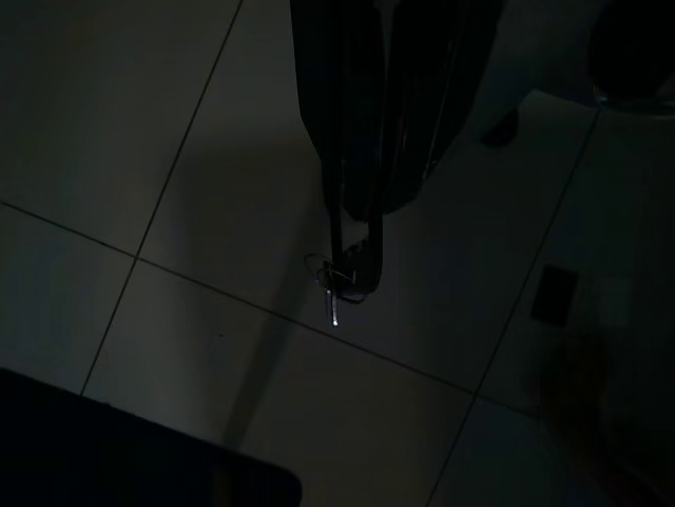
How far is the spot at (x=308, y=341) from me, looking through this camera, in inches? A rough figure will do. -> Its depth is about 28in.
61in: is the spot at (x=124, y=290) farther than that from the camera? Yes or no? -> no
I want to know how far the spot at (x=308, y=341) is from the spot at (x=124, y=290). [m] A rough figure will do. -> It comes to 0.31m.
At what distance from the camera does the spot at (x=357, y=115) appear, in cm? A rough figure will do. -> Roughly 7cm from the viewpoint.
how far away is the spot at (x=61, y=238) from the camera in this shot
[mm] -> Somewhere near 665mm.
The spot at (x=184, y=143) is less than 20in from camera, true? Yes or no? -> no
